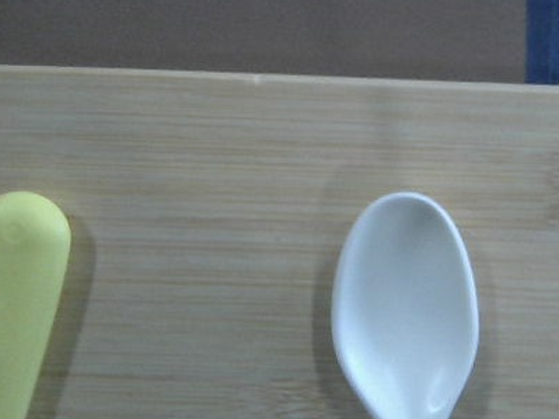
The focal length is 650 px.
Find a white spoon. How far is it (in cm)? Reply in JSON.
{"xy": [405, 304], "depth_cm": 14.8}
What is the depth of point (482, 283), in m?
0.155
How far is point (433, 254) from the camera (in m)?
0.148
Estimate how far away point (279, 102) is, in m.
0.155
